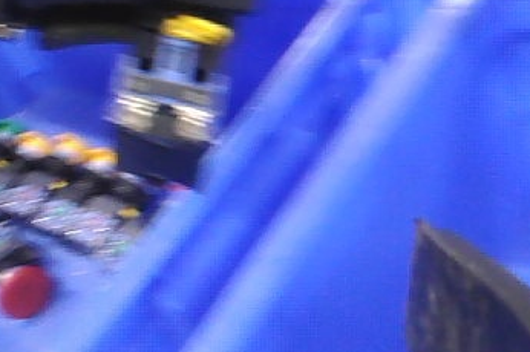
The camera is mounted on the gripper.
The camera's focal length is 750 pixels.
To grasp the blue bin located at (516, 129), the jaws have to slide right.
To grasp the red button, the jaws have to slide left.
Measured from the camera, the red button is 0.492 m away.
The forward distance from the fingertips along the tool axis to the blue bin located at (516, 129) is 0.227 m.
